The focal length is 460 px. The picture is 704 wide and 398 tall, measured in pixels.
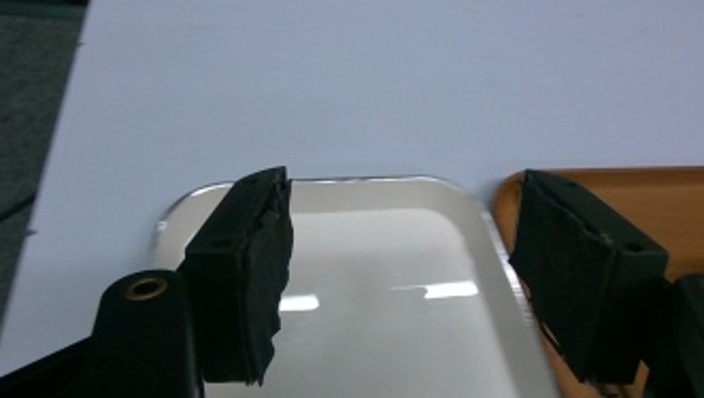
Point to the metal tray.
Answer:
(379, 243)

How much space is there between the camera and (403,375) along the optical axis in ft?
0.624

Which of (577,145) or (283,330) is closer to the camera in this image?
(283,330)

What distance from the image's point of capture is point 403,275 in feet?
0.709

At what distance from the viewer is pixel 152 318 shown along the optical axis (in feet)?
0.208

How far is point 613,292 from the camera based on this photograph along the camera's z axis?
0.072 meters

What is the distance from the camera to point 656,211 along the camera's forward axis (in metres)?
0.265

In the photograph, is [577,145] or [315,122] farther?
[577,145]

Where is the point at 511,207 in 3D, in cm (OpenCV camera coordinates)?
(8.5, 0.5, 24.4)

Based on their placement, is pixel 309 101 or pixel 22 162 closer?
pixel 309 101

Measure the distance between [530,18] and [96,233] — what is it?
34.5 centimetres

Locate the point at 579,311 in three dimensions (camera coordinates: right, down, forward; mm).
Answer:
(39, 19, 79)

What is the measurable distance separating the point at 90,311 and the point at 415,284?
0.136 m

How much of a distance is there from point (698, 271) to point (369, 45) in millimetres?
237

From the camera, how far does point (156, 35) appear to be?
279 mm

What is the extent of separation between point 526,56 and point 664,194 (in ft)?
0.441

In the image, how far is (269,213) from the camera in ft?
0.286

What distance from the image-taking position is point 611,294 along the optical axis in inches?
2.85
